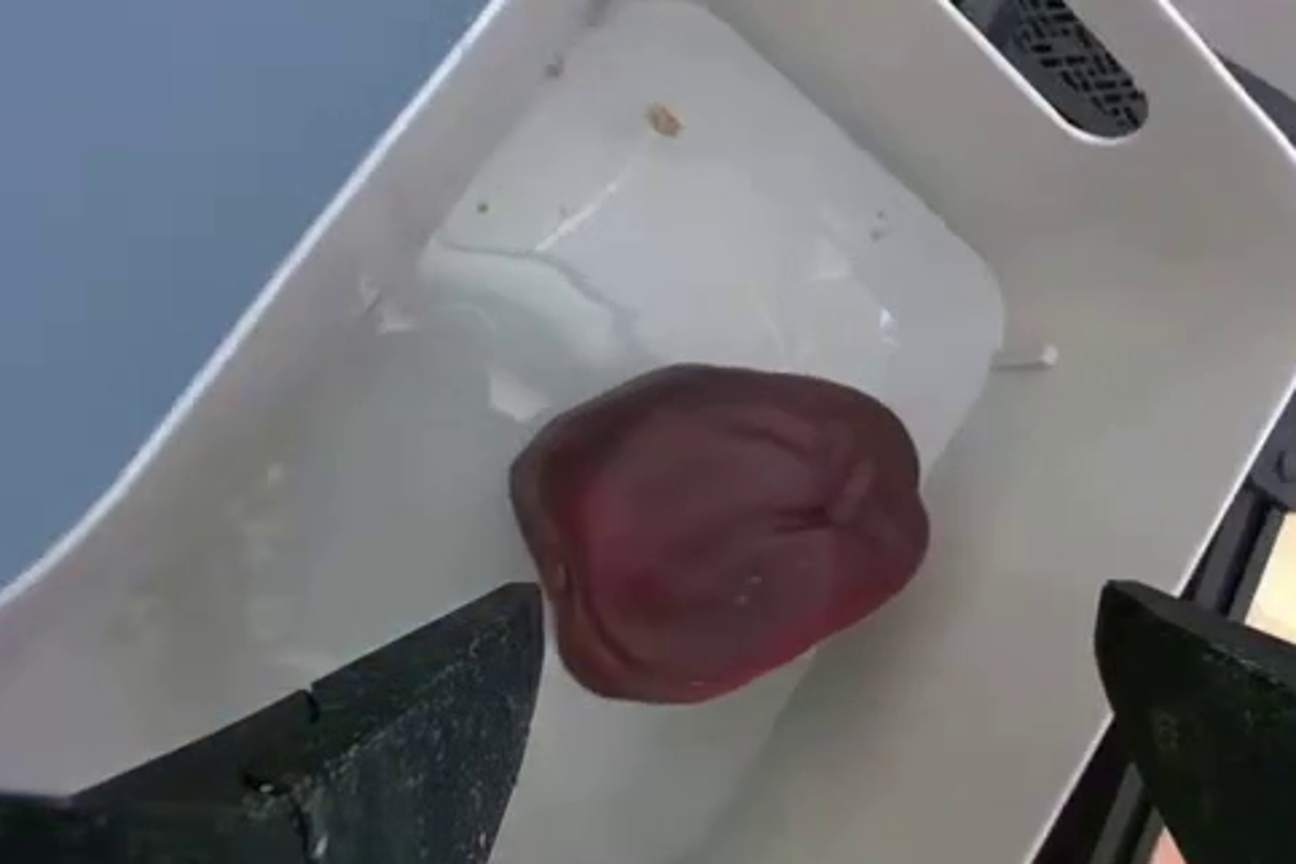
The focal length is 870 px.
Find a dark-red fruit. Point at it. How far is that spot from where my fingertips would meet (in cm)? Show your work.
Where the fingertips would meet: at (816, 616), depth ≈ 10.9 cm
Dark-red fruit: at (717, 529), depth ≈ 13.6 cm
Forward = object depth − fingertip depth = 13.6 − 10.9 = 2.7 cm
Right of the fingertips ≈ -1.3 cm
Down from the fingertips ≈ -0.9 cm
Distance = √(forward² + right² + down²) = √(2.7² + (-1.3)² + (-0.9)²) = 3.1 cm
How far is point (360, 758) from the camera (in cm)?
6.5
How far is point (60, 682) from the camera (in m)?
0.155
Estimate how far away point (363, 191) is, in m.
0.114
